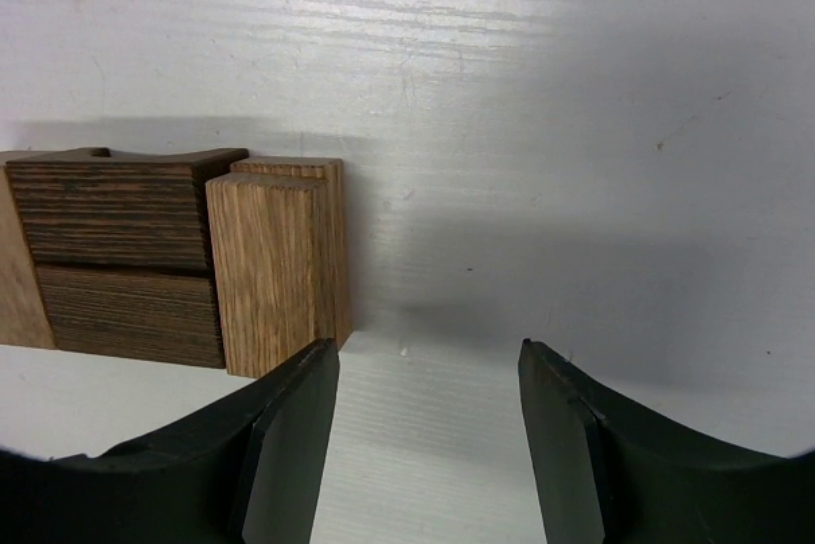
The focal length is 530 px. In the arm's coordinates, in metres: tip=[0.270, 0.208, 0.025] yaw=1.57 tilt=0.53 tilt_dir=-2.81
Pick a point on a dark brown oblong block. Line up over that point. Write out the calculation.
Dark brown oblong block: pixel (94, 205)
Going straight down, the gripper lands at: (439, 318)
Offset right in the picture ~ -0.091 m
Offset up in the picture ~ 0.041 m
Picture right, in the arm's axes = (cos(yaw), sin(yaw)) = (cos(1.57), sin(1.57)) = (0.001, 1.000)
Picture up, in the arm's axes = (-sin(yaw), cos(yaw)) = (-1.000, 0.001)
Move = offset right * picture right + offset up * picture up = -0.091 * (0.001, 1.000) + 0.041 * (-1.000, 0.001) = (-0.041, -0.091) m
Goal = tip + move = (0.270, 0.208) + (-0.041, -0.091) = (0.229, 0.117) m
Length of the move = sqrt((-0.041)**2 + (-0.091)**2) = 0.100 m
Lined up before moving (within 0.02 m)? 0.100 >= 0.02, so no
